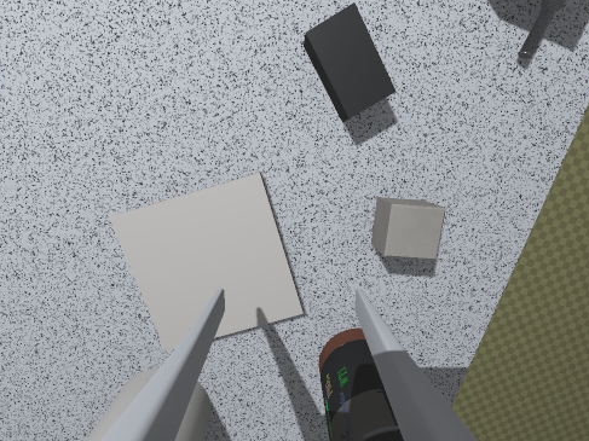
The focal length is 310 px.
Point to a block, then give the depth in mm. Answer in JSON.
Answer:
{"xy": [408, 228], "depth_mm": 189}

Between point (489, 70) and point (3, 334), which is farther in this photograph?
point (3, 334)

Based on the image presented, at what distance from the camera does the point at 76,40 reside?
194 mm

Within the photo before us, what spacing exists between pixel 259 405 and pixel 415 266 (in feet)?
0.552

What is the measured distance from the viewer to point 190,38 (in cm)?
19.5

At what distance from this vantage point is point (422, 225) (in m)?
0.189

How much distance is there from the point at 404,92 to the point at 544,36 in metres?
0.096

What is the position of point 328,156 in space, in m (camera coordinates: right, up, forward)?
(0.023, 0.044, 0.212)

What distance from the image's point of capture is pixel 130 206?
217 millimetres

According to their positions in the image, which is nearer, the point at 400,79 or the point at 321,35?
the point at 321,35

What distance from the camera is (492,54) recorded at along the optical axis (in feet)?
0.659

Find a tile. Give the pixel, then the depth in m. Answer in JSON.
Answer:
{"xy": [209, 257], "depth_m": 0.217}

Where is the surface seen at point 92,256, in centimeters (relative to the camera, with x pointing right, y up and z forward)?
(-14.6, -2.6, 22.4)

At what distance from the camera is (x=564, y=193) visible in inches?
42.53

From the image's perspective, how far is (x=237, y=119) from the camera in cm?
20.6

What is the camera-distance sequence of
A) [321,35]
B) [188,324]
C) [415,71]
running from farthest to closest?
[188,324] > [415,71] > [321,35]

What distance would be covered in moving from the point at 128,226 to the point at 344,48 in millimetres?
178

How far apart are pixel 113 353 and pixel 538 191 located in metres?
0.340

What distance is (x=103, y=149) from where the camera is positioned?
20.8cm

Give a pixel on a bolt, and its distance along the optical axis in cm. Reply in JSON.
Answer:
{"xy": [549, 6], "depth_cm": 18.7}
